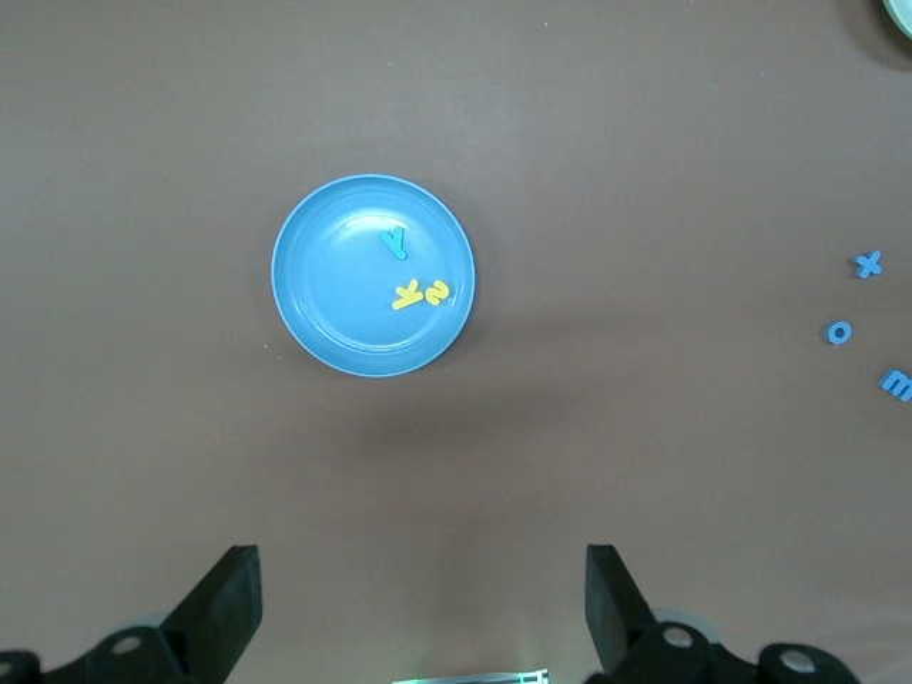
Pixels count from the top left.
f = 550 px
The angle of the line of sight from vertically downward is 13°.
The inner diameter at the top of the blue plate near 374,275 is 19 centimetres.
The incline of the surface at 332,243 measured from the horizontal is 2°.
